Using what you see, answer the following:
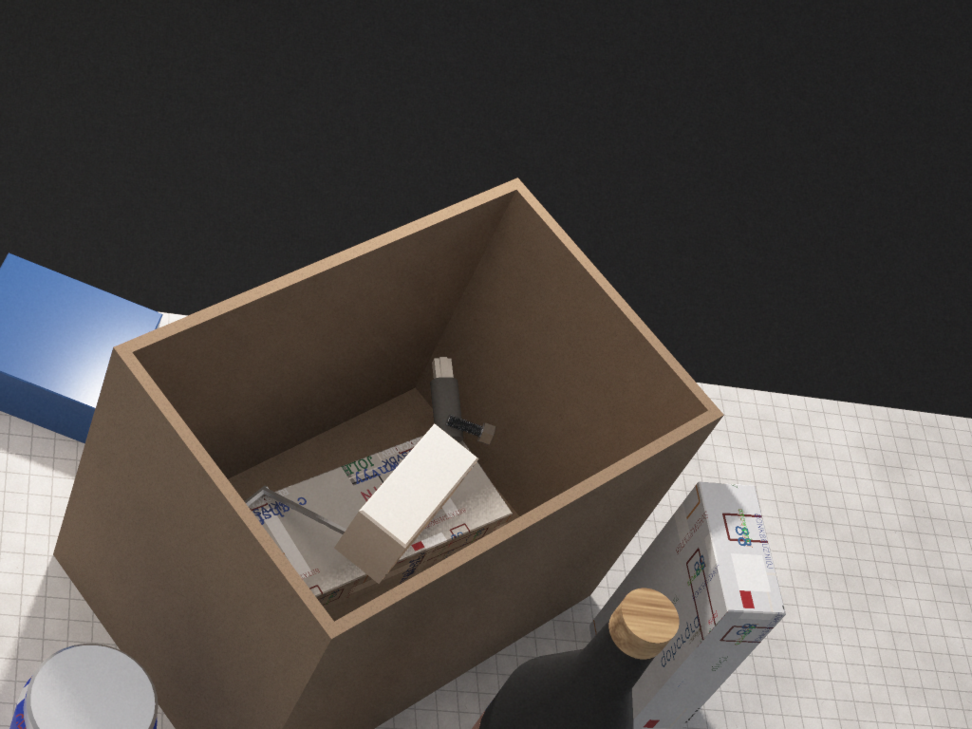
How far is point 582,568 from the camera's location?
1.201 metres

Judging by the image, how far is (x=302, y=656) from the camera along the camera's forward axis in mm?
977

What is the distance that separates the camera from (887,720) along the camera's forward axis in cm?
130.6

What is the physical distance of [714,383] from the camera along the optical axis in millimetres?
2357

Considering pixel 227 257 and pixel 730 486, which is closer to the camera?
pixel 730 486

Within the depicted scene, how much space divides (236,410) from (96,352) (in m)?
0.120

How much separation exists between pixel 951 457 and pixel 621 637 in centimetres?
63.7

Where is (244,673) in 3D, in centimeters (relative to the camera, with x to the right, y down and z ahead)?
(-13.2, 16.9, 103.4)

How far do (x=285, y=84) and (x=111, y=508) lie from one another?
1.408 meters

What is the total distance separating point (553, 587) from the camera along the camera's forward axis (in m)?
1.190

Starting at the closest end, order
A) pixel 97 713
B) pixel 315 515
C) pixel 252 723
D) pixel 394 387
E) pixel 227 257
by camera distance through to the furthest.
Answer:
pixel 97 713 < pixel 252 723 < pixel 315 515 < pixel 394 387 < pixel 227 257

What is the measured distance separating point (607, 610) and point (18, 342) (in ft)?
1.375

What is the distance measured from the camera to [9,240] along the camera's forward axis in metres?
2.134

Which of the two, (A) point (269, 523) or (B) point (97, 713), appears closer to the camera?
(B) point (97, 713)

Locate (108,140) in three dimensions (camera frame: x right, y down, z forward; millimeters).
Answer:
(-453, -268, 2269)

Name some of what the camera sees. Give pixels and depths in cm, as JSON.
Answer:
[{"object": "box", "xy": [707, 597], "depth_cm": 110.9}, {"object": "bolt", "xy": [467, 426], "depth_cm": 122.0}]

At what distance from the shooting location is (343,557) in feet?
3.796

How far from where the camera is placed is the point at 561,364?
1207 millimetres
